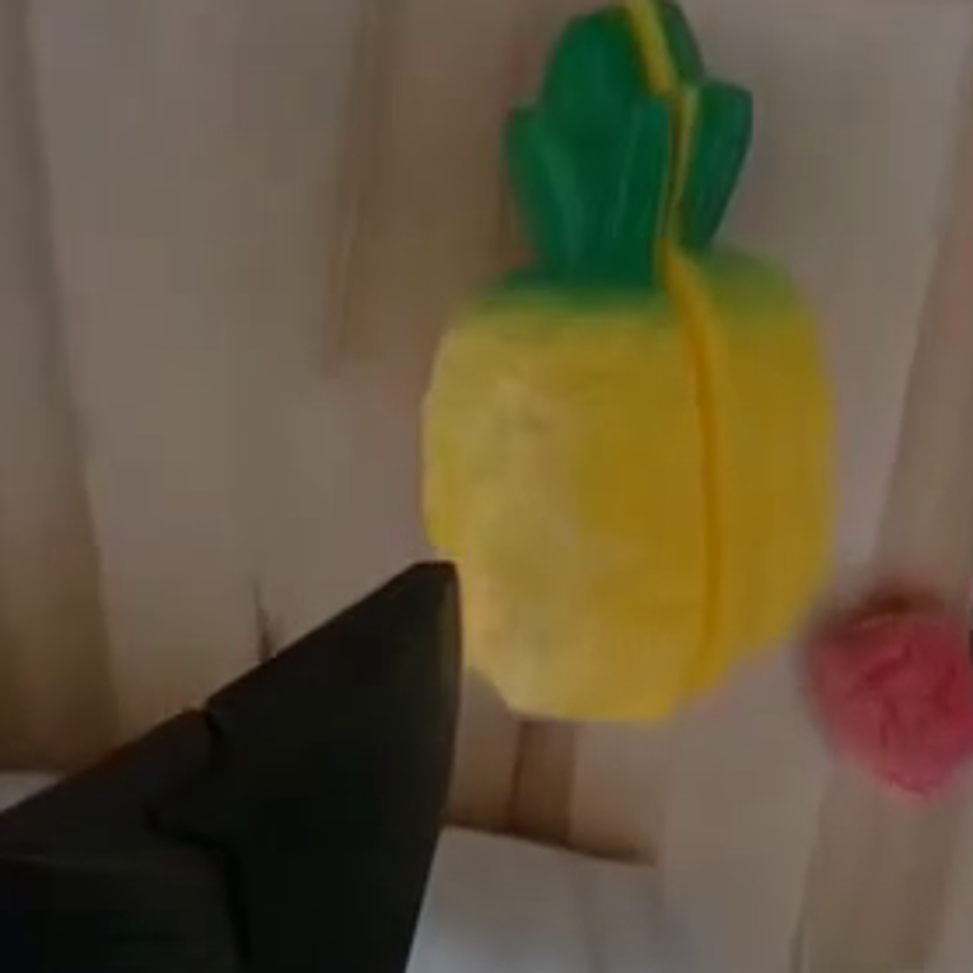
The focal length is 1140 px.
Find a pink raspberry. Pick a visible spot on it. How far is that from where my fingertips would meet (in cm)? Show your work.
Where the fingertips would meet: pixel (726, 629), depth ≈ 11.0 cm
Pink raspberry: pixel (901, 694), depth ≈ 16.8 cm
Ahead = object depth − fingertip depth = 16.8 − 11.0 = 5.8 cm
Right of the fingertips ≈ 3.1 cm
Down from the fingertips ≈ 2.0 cm
Distance = √(ahead² + right² + down²) = √(5.8² + 3.1² + 2.0²) = 6.9 cm
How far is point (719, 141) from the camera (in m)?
0.118
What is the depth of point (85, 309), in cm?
13.8
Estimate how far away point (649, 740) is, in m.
0.181
